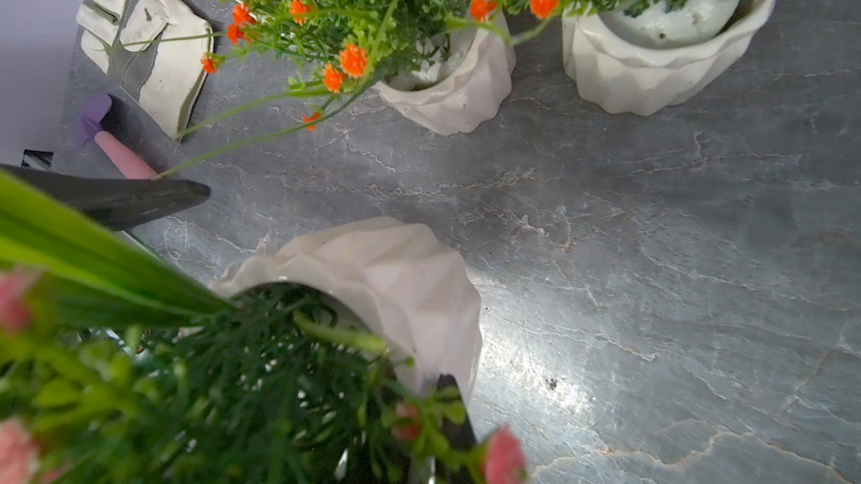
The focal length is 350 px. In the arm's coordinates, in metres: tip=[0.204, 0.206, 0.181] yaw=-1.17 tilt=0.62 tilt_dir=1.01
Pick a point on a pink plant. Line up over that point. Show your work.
Pink plant: pixel (502, 465)
Spot straight below the gripper: (504, 287)
Error right in the picture ≈ 0.027 m
Error up in the picture ≈ 0.006 m (as if seen from straight overhead; perspective puts the point's pixel below the landing spot)
Picture right, in the arm's axes = (cos(yaw), sin(yaw)) = (cos(-1.17), sin(-1.17)) = (0.390, -0.921)
Picture up, in the arm's axes = (-sin(yaw), cos(yaw)) = (0.921, 0.390)
Move = error right · picture right + error up · picture up = 0.027 · (0.390, -0.921) + 0.006 · (0.921, 0.390) = (0.016, -0.023) m
New position = tip + move = (0.204, 0.206) + (0.016, -0.023) = (0.220, 0.183) m
Distance to move = √(0.016² + (-0.023)²) = 0.028 m
Lined up already (within 0.02 m)? 0.028 ≥ 0.02, so no
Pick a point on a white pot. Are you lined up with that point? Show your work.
White pot: pixel (636, 79)
Spot straight below the gripper: (504, 287)
Error right in the picture ≈ 0.073 m
Error up in the picture ≈ 0.110 m
Picture right, in the arm's axes = (cos(yaw), sin(yaw)) = (cos(-1.17), sin(-1.17)) = (0.390, -0.921)
Picture up, in the arm's axes = (-sin(yaw), cos(yaw)) = (0.921, 0.390)
Move = error right · picture right + error up · picture up = 0.073 · (0.390, -0.921) + 0.110 · (0.921, 0.390) = (0.130, -0.024) m
New position = tip + move = (0.204, 0.206) + (0.130, -0.024) = (0.334, 0.182) m
Distance to move = √(0.130² + (-0.024)²) = 0.132 m
Lined up (within 0.02 m)? 0.132 ≥ 0.02, so no
